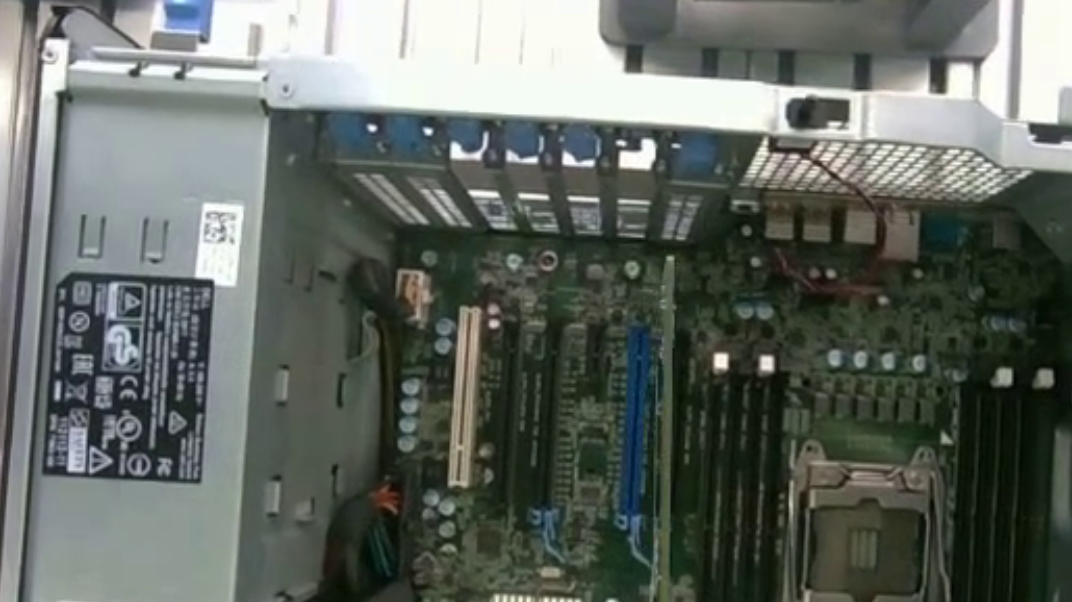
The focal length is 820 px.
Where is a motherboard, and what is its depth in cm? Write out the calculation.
Position in the image: (837, 371)
Opposite edges: (403, 482), (1044, 511)
Span in the image = sqrt((1044 - 403)**2 + (511 - 482)**2) = 642 px
Physical span ~ 31.0 cm
Depth = focal length * physical span / span in the image = 820 * 31.0 / 642 = 39.6 cm
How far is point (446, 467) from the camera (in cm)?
39.7
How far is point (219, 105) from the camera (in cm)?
25.6
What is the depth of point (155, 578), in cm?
25.3
